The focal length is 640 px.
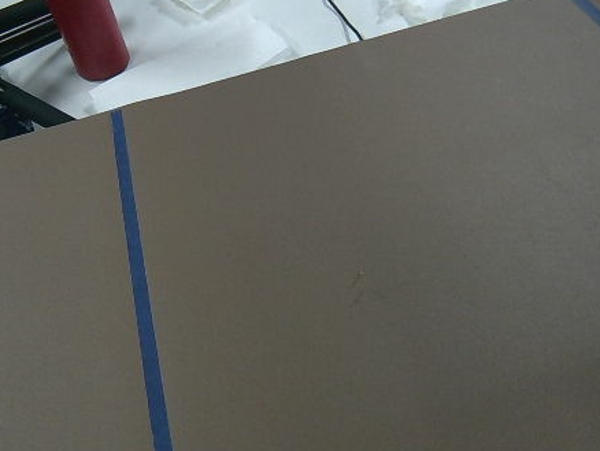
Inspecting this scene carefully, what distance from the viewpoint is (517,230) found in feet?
1.351

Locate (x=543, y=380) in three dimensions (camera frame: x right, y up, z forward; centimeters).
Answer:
(12.9, -8.3, 35.0)

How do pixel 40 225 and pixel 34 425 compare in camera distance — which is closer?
pixel 34 425

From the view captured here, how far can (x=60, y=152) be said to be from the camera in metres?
0.501

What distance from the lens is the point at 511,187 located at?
0.434 m

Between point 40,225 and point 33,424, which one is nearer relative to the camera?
point 33,424

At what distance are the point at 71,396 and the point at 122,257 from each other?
101mm

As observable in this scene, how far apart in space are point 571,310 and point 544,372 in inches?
1.72

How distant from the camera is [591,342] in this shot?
36.1 cm

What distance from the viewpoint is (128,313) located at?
1.318ft

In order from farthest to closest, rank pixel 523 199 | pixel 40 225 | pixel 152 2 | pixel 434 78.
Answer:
pixel 152 2, pixel 434 78, pixel 40 225, pixel 523 199

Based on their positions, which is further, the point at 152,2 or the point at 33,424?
the point at 152,2

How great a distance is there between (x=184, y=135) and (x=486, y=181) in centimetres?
22.9

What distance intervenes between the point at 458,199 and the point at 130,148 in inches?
9.87

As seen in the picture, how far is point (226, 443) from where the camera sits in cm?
34.4

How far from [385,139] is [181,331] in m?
0.205

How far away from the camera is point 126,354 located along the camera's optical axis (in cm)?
38.3

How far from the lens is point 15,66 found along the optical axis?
2.460ft

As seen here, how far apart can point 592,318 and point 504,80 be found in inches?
8.23

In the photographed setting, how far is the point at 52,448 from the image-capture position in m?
0.350

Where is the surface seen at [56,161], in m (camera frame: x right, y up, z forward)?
(-0.194, 0.051, 0.496)

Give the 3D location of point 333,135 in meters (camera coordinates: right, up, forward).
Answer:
(0.025, 0.068, 0.482)

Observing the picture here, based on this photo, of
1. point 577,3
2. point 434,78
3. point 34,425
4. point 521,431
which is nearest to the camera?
point 521,431
